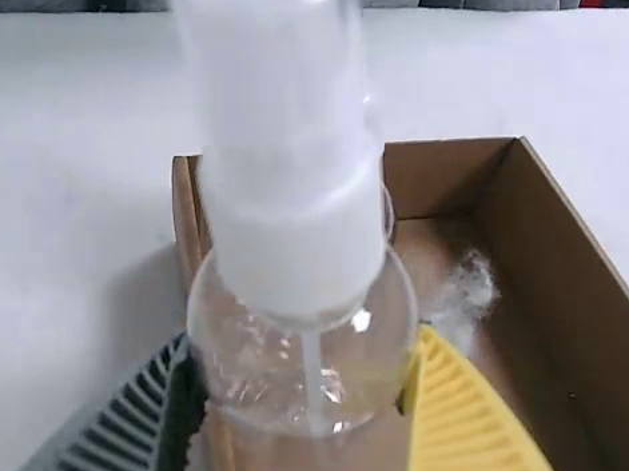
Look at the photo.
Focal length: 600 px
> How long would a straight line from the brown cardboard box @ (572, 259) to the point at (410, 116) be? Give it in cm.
15.8 cm
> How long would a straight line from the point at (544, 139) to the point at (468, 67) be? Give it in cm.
7.8 cm
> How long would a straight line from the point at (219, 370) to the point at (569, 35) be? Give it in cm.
46.2 cm
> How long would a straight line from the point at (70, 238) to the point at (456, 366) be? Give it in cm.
20.8 cm
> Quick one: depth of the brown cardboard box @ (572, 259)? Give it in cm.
24.6 cm
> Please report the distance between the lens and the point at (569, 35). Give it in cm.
47.9 cm
